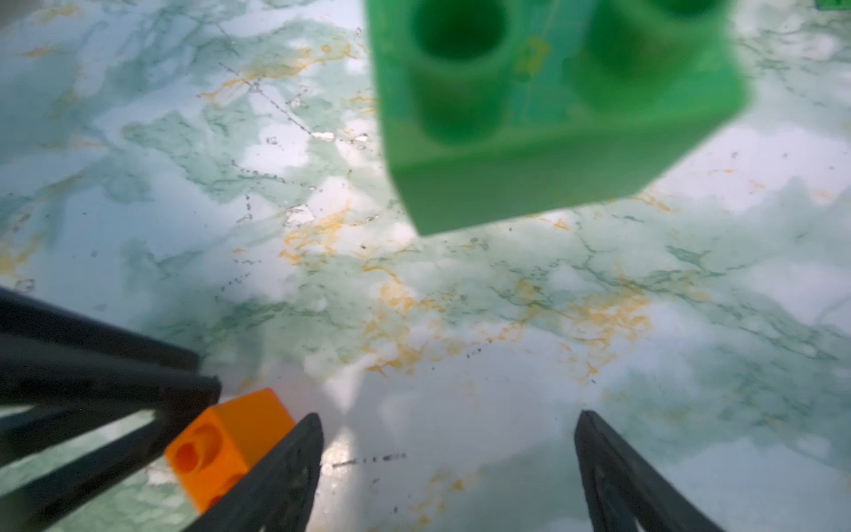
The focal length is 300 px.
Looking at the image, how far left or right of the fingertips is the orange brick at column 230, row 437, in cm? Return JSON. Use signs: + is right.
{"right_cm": -6.2}
